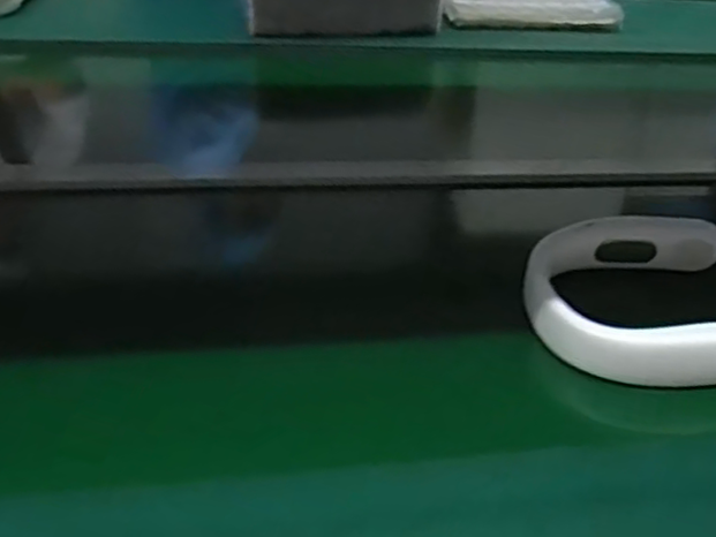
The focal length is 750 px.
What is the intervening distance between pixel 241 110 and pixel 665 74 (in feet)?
3.16

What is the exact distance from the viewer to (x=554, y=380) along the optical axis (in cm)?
58.5

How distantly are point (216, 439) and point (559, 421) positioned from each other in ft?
0.81

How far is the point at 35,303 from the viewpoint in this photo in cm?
182.0

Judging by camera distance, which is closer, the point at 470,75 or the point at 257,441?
the point at 257,441

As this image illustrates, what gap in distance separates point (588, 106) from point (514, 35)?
17.98 inches

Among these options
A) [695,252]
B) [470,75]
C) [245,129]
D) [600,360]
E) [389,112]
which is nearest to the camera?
[600,360]

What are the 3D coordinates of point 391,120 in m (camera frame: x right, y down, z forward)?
(0.066, -0.282, 1.429)

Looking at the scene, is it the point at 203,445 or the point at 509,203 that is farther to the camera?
the point at 509,203

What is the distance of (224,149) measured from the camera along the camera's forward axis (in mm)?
1774

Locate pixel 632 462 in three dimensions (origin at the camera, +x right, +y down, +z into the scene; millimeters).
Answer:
(194, 137, 511)

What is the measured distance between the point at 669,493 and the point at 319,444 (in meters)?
0.24

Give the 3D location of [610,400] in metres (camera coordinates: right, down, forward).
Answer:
(0.202, 0.105, 0.581)

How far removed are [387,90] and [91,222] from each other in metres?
0.83

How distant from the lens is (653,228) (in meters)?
0.68

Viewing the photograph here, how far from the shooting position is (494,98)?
1.72 m

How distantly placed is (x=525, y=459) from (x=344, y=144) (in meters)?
0.99

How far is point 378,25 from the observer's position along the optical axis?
1.29 m

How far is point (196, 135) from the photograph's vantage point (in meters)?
1.80

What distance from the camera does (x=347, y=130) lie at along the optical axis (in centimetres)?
140.1

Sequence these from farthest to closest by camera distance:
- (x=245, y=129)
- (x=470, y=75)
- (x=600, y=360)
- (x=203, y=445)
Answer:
(x=245, y=129) > (x=470, y=75) > (x=600, y=360) > (x=203, y=445)

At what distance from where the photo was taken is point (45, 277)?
1.80 metres

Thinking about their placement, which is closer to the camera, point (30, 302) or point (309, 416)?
point (309, 416)
